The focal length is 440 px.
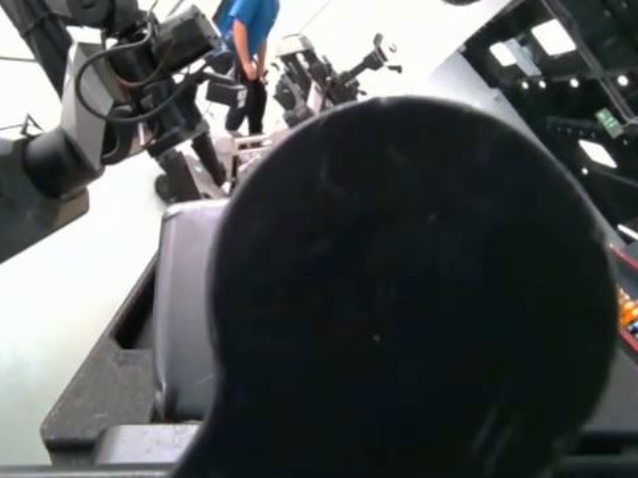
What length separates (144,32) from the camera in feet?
1.624

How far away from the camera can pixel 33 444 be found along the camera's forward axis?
42.04 inches

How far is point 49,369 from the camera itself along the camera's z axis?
1.234 m

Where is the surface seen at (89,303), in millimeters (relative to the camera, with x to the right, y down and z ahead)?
(-826, 232, 1503)

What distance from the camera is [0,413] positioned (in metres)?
1.052

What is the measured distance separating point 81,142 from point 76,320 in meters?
1.123

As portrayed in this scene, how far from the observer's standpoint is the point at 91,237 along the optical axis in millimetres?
1691

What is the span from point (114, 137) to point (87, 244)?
4.355ft

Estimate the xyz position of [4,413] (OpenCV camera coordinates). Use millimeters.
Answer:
(-813, 453, 1060)

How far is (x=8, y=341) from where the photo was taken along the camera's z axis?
1186 mm

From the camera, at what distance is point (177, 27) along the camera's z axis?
49.0cm

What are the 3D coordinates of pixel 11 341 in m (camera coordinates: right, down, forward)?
(-0.892, 0.299, 1.190)

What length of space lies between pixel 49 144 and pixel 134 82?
138 mm

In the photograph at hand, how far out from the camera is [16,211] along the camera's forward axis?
49.6cm

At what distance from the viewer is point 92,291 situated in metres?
1.541

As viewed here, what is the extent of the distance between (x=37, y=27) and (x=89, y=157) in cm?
15.8

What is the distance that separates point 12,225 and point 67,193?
3.34 inches
